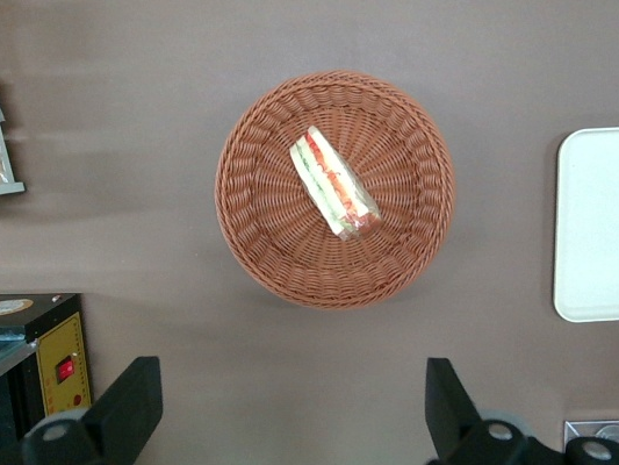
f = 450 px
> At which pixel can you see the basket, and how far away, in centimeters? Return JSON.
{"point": [258, 237], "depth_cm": 60.2}
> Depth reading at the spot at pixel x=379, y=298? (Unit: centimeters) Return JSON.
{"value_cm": 57.1}
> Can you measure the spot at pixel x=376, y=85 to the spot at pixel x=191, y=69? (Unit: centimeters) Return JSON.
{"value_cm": 24.4}
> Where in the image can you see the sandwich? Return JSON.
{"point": [335, 184]}
